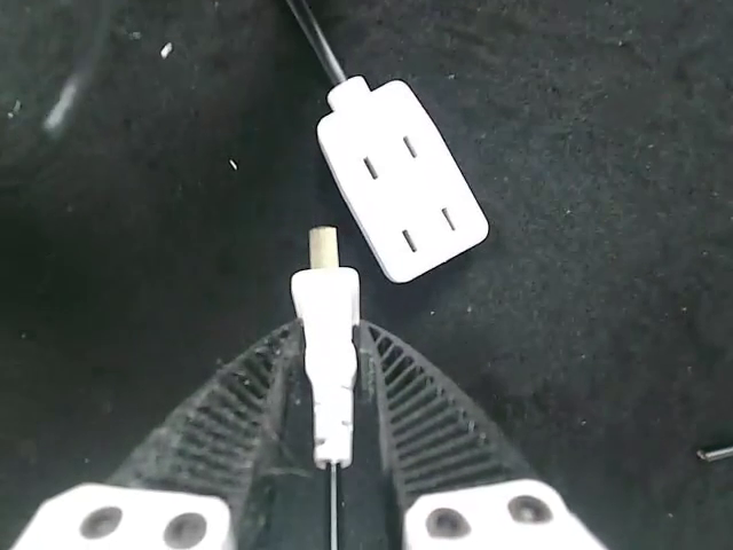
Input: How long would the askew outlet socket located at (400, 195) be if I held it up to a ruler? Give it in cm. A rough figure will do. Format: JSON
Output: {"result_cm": 5}
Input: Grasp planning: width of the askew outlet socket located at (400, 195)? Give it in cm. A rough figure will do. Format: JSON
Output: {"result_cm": 3}
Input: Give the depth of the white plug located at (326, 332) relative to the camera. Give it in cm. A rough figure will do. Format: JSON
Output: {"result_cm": 12}
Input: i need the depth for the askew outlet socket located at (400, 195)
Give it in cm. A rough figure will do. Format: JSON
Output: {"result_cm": 13}
